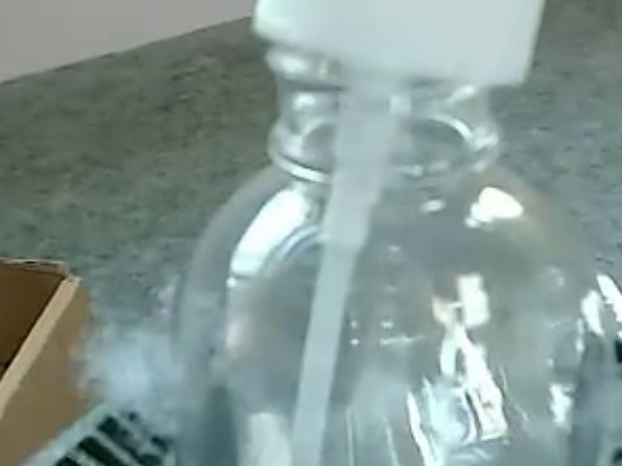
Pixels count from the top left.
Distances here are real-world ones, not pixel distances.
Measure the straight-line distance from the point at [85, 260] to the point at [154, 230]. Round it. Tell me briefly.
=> About 1 inch.
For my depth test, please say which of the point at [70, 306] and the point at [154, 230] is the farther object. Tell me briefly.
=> Farther: the point at [154, 230]
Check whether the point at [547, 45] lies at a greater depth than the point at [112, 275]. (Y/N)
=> Y.
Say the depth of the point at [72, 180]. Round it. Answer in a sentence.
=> It's roughly 15 inches from the lens.
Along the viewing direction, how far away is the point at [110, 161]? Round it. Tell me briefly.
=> 15 inches, roughly.
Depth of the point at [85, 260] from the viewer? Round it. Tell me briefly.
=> Approximately 13 inches.
